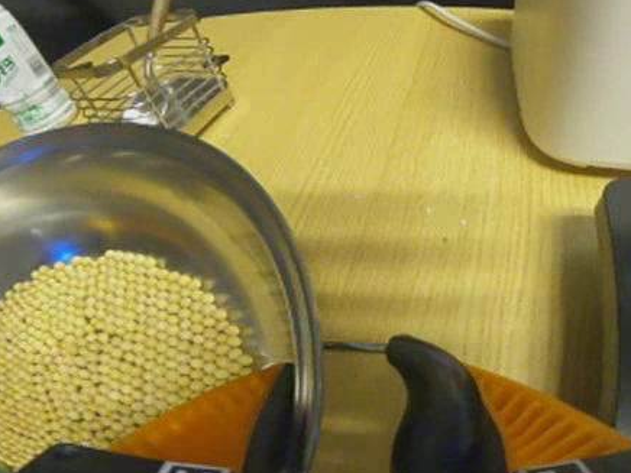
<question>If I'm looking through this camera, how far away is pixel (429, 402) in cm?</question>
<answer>Close to 10.6 cm.</answer>
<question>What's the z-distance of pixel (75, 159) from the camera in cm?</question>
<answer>Its depth is about 19.7 cm.</answer>
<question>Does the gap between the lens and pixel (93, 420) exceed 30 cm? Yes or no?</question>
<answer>no</answer>
